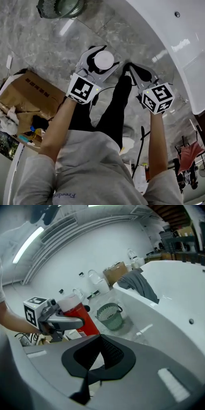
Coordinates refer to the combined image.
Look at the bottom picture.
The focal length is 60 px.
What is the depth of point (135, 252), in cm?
206.8
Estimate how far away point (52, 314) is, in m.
0.138
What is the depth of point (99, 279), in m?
2.217
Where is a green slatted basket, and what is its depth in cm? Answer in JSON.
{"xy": [109, 315], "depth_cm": 101.3}
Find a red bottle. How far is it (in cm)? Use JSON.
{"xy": [87, 321], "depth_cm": 16.4}
